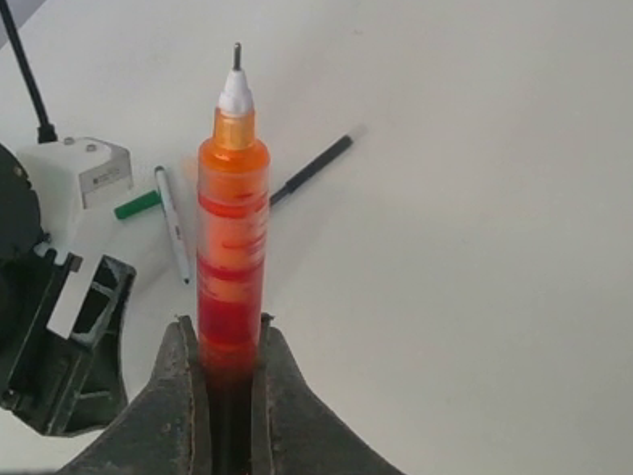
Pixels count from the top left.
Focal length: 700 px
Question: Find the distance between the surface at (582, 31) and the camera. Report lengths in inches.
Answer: 22.6 inches

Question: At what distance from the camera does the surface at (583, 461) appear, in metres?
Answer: 0.385 metres

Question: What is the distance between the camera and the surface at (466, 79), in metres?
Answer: 0.575 metres

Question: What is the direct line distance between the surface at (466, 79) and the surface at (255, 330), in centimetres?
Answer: 50.3 centimetres

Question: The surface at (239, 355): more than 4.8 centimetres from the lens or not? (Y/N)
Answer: Y

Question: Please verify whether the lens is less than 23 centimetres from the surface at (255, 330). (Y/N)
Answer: Y

